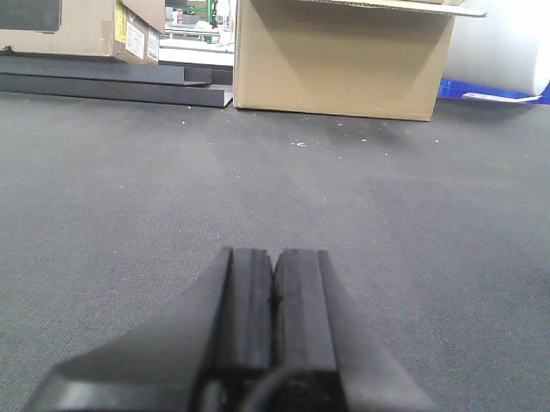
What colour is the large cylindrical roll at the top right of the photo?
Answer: White
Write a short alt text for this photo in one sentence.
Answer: A robot gripper points across a mostly empty dark surface towards cardboard boxes at the back.
Tell me the distance from the camera to the dark worktop near x=130, y=215. Answer in inches. Use a full sentence.
Answer: The camera's distance to the dark worktop near x=130, y=215 comes out to 18 inches.
The spot at x=320, y=282 and the spot at x=326, y=355: which of them is farther from the lens? Use a full sentence.
Answer: Ranking the spot at x=320, y=282 and the spot at x=326, y=355 by depth, the farther comes out as the spot at x=320, y=282.
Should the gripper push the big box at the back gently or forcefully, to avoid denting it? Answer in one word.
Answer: Gently
